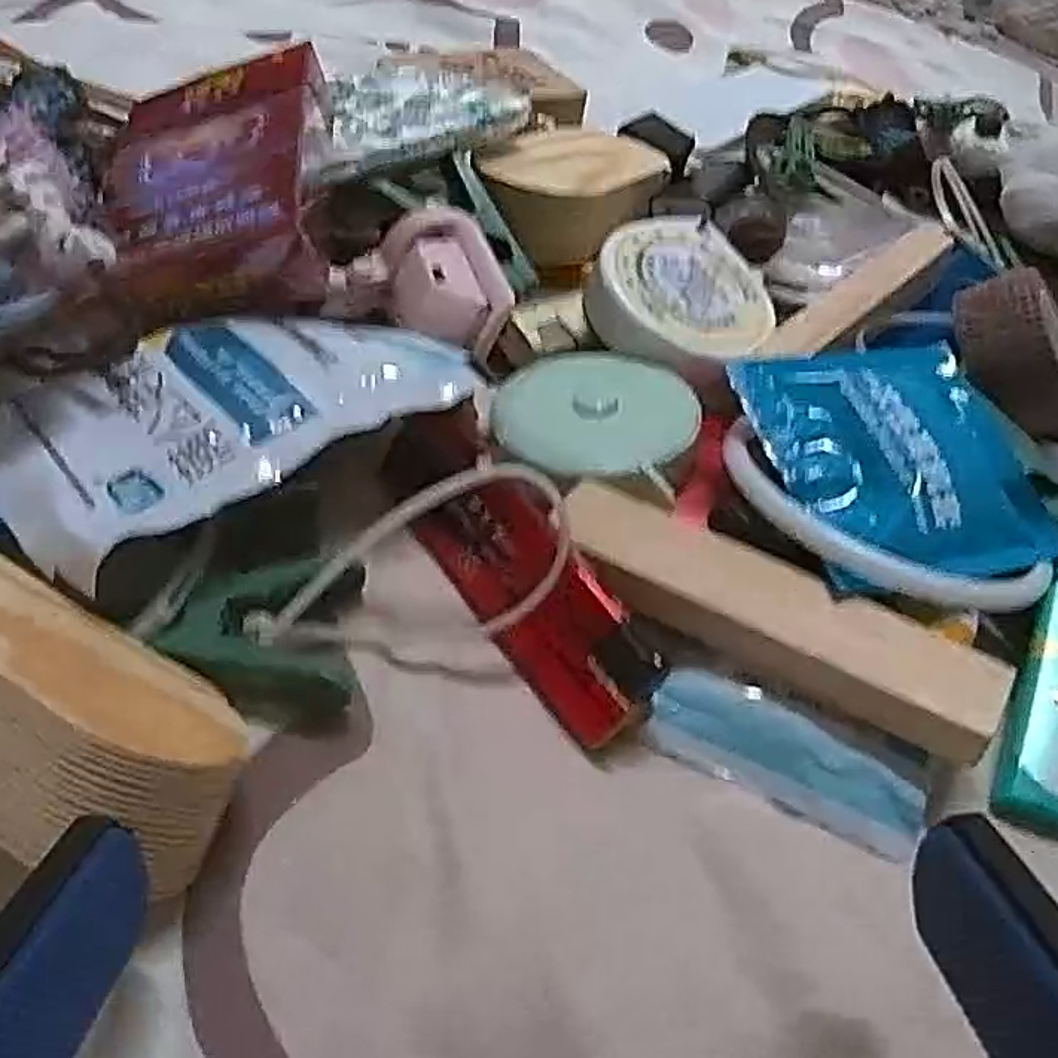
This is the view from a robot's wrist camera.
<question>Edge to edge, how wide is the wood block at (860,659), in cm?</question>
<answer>approximately 2.1 cm</answer>
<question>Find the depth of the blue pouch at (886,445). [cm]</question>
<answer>approximately 18.0 cm</answer>
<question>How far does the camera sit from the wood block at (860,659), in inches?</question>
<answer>approximately 6.1 in</answer>
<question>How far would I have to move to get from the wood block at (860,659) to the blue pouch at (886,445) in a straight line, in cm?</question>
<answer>approximately 5.2 cm</answer>
